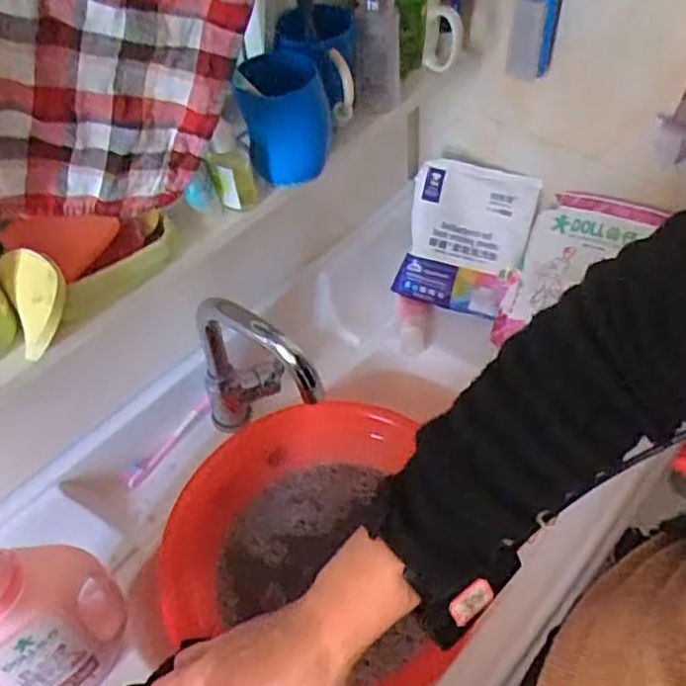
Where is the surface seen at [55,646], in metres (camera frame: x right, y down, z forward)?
(-0.236, 0.249, 0.576)

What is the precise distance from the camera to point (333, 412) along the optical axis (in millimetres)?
859

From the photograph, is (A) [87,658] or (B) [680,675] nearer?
(B) [680,675]

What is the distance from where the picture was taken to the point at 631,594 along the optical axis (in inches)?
14.71

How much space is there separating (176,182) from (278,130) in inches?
5.62

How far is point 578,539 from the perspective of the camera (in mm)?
643

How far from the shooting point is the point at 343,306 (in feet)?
3.114

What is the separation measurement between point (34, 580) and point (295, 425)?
0.363 meters

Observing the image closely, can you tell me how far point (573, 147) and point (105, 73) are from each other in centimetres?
59.5

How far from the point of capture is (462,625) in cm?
41.4

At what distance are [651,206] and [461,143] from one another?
9.88 inches

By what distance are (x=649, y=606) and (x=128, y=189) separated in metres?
0.398

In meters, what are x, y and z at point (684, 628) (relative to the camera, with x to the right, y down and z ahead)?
(0.151, 0.126, 0.310)

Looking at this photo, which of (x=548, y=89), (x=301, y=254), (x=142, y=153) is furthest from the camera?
(x=301, y=254)

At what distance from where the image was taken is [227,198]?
604mm

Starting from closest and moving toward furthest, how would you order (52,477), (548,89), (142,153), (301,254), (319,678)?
(319,678)
(142,153)
(52,477)
(548,89)
(301,254)

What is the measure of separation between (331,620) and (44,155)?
32.5 cm

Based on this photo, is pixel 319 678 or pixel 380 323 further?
pixel 380 323

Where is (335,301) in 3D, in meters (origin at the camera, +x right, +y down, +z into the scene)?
(-0.010, -0.055, 0.943)

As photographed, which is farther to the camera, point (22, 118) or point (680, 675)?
point (22, 118)

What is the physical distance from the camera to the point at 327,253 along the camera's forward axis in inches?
35.89

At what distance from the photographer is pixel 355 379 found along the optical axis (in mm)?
928

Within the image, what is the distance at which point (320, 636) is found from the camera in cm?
38.5
